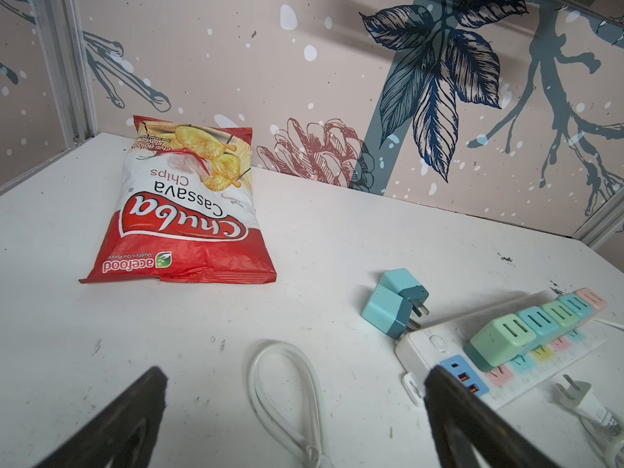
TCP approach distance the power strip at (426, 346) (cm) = 11.8
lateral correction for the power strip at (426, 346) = right
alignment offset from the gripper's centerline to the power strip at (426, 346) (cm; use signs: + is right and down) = (13.2, 12.4)
